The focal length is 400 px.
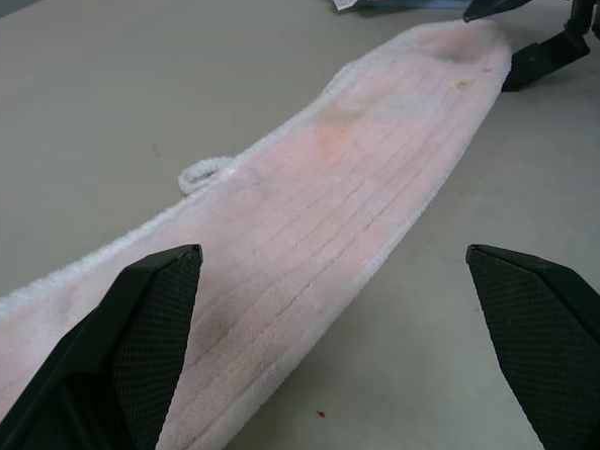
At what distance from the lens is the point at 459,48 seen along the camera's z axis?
28.7 cm

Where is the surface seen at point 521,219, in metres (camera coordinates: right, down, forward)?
(0.117, -0.003, 0.211)

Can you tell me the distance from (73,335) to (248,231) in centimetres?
13.2

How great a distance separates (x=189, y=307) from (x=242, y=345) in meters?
0.07

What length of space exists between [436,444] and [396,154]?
14.8cm

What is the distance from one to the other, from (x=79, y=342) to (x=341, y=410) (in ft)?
0.39

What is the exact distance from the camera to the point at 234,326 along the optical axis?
6.31 inches

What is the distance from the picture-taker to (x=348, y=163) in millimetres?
225

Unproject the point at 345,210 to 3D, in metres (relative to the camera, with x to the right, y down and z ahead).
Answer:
(0.023, -0.007, 0.206)

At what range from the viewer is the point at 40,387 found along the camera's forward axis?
5.6 cm

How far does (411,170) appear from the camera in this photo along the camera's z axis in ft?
0.73

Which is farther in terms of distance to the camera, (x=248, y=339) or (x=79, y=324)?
(x=248, y=339)

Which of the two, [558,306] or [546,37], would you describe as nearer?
[558,306]

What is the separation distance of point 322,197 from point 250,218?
40 mm

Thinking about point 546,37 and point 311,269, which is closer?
point 311,269

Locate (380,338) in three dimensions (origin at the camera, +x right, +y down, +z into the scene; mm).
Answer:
(34, 48, 170)

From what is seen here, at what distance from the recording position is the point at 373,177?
0.721 ft

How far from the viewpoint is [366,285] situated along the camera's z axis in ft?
0.62

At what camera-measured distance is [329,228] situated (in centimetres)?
19.8

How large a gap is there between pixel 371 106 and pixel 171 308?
0.21 m

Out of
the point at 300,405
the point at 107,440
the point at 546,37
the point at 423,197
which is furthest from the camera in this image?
the point at 546,37

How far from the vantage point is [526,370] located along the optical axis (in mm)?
80

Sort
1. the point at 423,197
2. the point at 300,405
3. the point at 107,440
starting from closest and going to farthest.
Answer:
the point at 107,440, the point at 300,405, the point at 423,197
